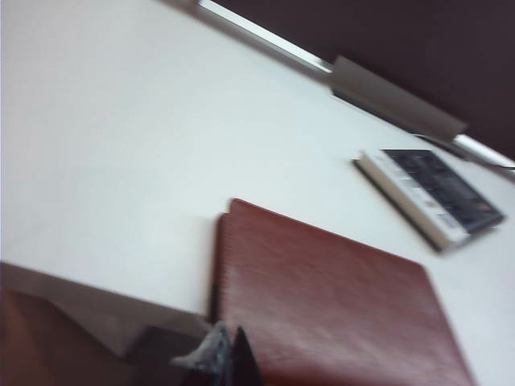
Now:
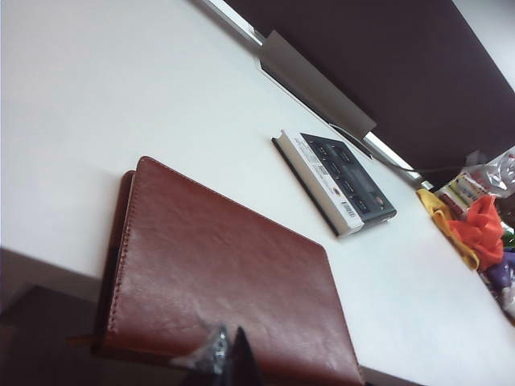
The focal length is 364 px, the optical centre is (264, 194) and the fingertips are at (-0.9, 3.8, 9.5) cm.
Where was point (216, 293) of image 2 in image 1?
[314, 322]
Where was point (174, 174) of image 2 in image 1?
[261, 210]
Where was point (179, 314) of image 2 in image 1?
[280, 346]
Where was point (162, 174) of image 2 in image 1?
[250, 212]
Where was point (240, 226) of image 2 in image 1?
[330, 253]
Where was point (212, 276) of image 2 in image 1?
[308, 306]
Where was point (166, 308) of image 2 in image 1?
[267, 340]
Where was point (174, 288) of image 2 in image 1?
[273, 320]
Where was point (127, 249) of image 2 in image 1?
[227, 286]
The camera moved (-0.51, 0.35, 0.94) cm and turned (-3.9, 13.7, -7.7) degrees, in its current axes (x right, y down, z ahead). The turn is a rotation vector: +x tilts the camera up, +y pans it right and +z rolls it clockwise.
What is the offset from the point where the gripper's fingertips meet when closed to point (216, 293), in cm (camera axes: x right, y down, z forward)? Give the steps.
Same point in image 1: (314, 322)
Lens distortion: small
Without the rotation = (314, 322) rotated by (3.9, -13.7, 7.7) degrees = (211, 294)
Parallax in x = 211 - 216 = -5 px, too small to triangulate
Estimated depth: about 25.0 cm
Right of the camera = (x - centre x) * depth / focal length = (216 - 264) * 25.0 / 364 = -3.3 cm
Down from the camera = (y - centre y) * depth / focal length = (293 - 194) * 25.0 / 364 = 6.8 cm
Offset = (right, down, depth) - fingertips = (-3.3, 6.8, 25.0) - (-0.9, 3.8, 9.5) = (-2.4, 3.0, 15.5) cm
Between the fingers? no
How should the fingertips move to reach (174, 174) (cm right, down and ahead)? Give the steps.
Same point in image 1: (261, 210)
Lens distortion: small
Without the rotation = (261, 210) rotated by (3.9, -13.7, 7.7) degrees = (172, 179)
Parallax in y = 179 - 174 = 5 px, too small to triangulate
Estimated depth: about 29.5 cm
Right of the camera = (x - centre x) * depth / focal length = (174 - 264) * 29.5 / 364 = -7.3 cm
Down from the camera = (y - centre y) * depth / focal length = (174 - 194) * 29.5 / 364 = -1.6 cm
Offset = (right, down, depth) - fingertips = (-7.3, -1.6, 29.5) - (-0.9, 3.8, 9.5) = (-6.4, -5.4, 20.0) cm
Between the fingers? no
